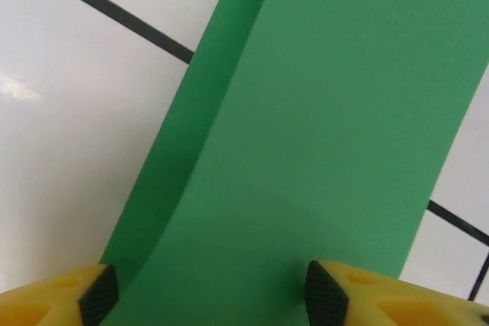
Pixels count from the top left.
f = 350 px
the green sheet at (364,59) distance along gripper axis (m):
0.04
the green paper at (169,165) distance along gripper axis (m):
0.02
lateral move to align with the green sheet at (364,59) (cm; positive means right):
5
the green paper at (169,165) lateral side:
left
